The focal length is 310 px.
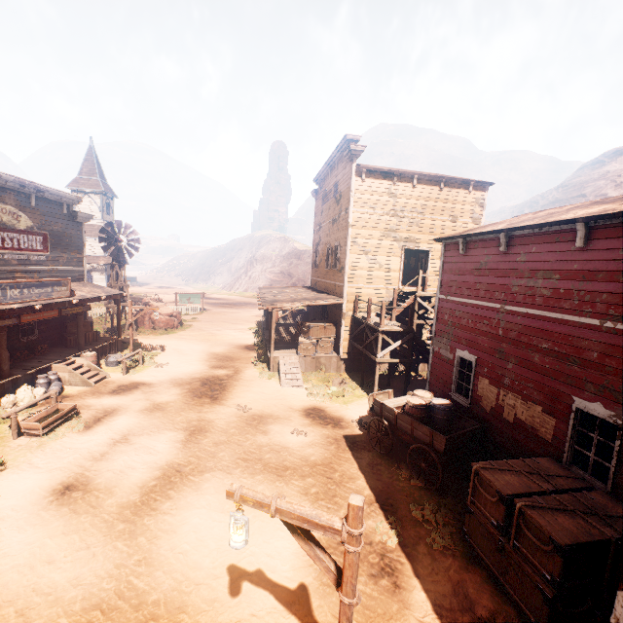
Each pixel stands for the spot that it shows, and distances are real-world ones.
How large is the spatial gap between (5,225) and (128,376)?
27.0ft

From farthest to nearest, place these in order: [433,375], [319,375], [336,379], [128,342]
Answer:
1. [128,342]
2. [319,375]
3. [336,379]
4. [433,375]

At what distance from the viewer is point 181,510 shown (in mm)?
7297

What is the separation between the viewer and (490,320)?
9219 millimetres

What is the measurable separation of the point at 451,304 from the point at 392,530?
7285 mm

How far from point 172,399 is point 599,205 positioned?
15.1 metres

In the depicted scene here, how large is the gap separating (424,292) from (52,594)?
1687 cm

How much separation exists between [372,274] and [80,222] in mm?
16664

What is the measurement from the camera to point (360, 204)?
16562 mm

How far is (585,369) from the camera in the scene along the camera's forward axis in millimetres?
6566

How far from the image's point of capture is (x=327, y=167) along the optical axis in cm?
2105

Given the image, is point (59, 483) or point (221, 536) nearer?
point (221, 536)

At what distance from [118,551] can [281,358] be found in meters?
11.1

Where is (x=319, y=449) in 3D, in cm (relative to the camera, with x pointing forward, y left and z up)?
(1012, -27, -447)

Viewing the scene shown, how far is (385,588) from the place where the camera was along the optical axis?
18.9ft

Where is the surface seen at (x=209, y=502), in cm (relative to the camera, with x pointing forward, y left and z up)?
(759, 248, -466)

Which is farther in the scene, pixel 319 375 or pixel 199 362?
pixel 199 362

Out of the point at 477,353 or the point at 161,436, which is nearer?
the point at 477,353

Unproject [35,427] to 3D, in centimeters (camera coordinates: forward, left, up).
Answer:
(975, 864, -364)

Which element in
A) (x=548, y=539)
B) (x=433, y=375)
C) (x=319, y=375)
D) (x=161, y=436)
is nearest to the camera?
(x=548, y=539)

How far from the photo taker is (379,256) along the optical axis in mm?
17172

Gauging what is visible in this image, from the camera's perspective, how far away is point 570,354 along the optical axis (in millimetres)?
6859

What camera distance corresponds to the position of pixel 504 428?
8570 millimetres
